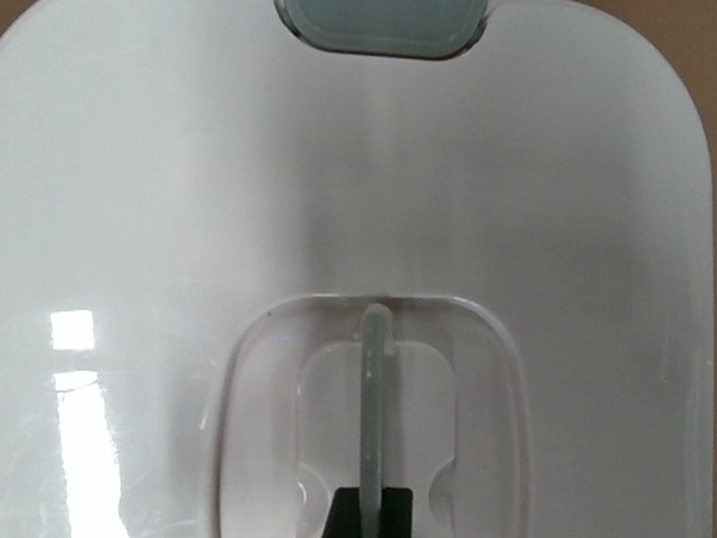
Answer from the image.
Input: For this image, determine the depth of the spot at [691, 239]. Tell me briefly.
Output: About 201 millimeters.
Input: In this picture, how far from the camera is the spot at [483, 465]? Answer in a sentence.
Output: It's roughly 199 millimeters from the lens.
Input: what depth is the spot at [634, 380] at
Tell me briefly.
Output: Approximately 199 millimeters.
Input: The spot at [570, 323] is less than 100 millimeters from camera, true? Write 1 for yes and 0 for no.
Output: 0
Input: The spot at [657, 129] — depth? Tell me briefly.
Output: Close to 205 millimeters.
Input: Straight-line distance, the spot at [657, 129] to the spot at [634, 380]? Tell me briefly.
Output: Roughly 88 millimeters in a straight line.
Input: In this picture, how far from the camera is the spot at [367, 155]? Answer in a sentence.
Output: Its depth is about 205 millimeters.
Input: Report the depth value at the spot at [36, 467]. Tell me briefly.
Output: Estimated at 181 millimeters.
